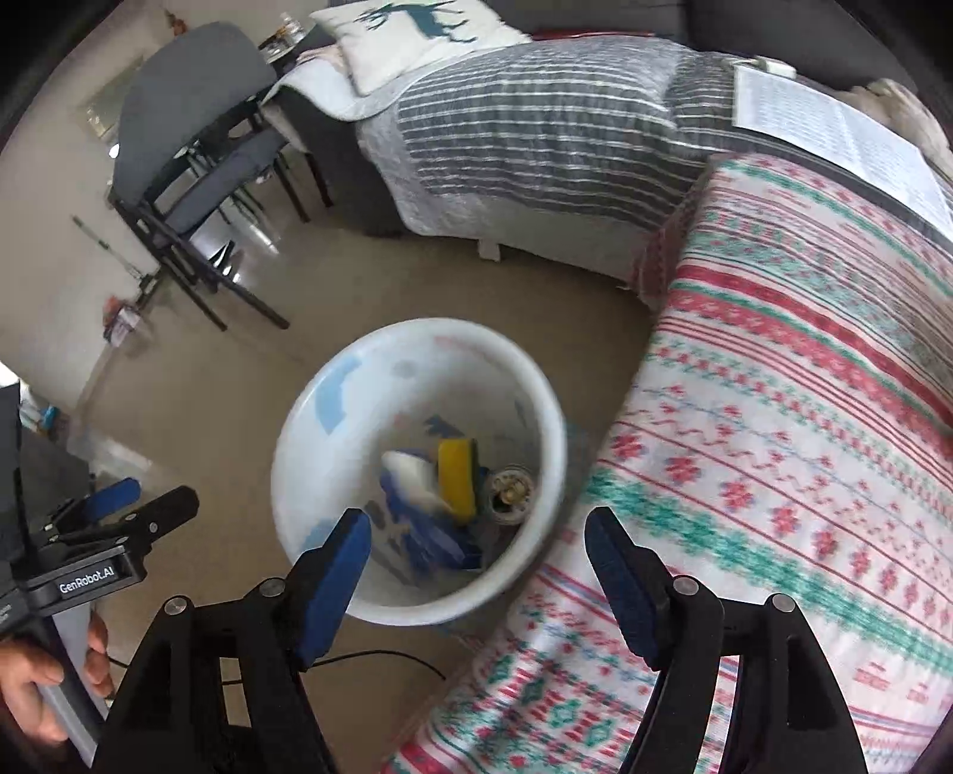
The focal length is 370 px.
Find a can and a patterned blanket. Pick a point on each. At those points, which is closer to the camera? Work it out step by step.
Can: at (510, 495), depth: about 27.7 cm
Patterned blanket: at (775, 447), depth: about 12.8 cm
Comparison: 12.8 < 27.7
Answer: patterned blanket
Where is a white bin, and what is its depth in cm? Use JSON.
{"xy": [334, 429], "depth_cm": 25.8}
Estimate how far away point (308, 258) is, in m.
0.962
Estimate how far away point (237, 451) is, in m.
0.698
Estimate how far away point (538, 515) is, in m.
0.166
